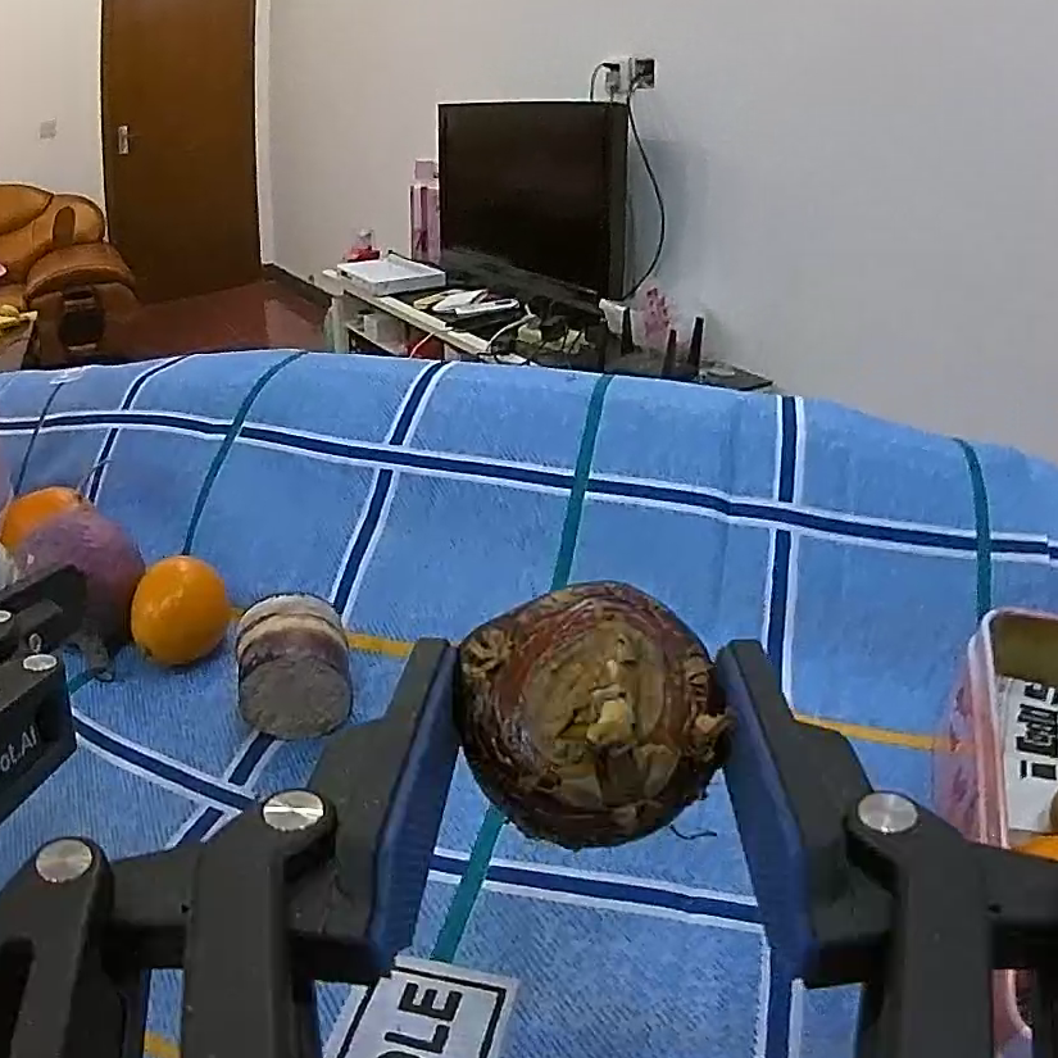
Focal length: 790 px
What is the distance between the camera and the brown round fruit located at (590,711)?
I'd say 10.0 cm.
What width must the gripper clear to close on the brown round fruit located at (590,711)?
It's about 3.7 cm across.
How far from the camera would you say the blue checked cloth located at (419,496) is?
That's 30.5 cm.
